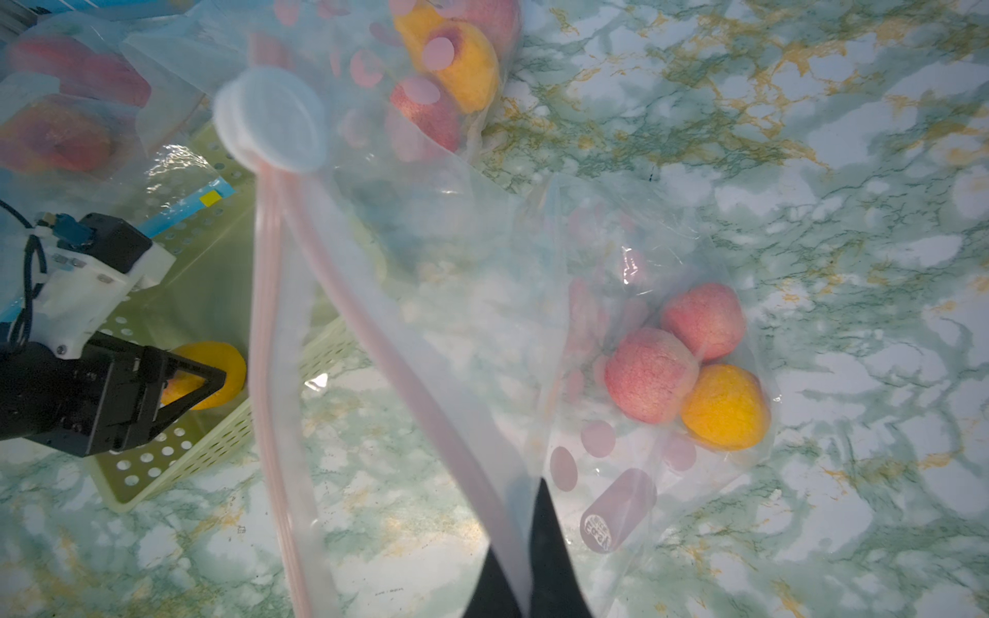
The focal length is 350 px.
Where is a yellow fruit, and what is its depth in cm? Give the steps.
Position in the image: (726, 410)
Opposite edges: (712, 445), (747, 371)
Size in the image = √((747 - 712)² + (445 - 371)²) = 82 px
Actual size ≈ 5.8 cm
Depth = focal length · actual size / size in the image = 350 · 5.8 / 82 = 24.8 cm
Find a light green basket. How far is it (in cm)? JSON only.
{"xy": [166, 316], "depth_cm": 37.8}
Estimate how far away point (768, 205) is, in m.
0.320
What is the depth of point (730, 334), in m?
0.269
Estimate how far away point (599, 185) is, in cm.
33.7
